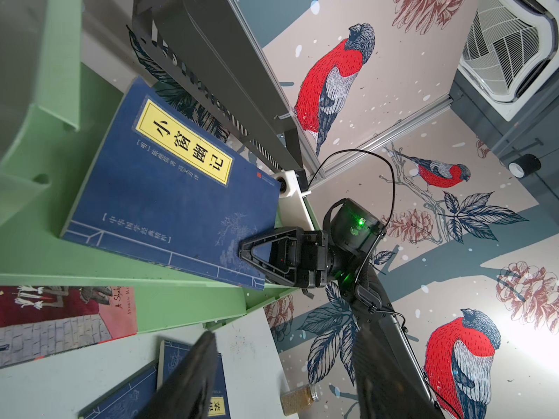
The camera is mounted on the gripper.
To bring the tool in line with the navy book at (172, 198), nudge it left.
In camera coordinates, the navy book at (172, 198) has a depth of 0.199 m.
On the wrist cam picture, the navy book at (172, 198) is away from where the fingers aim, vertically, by 0.003 m up.
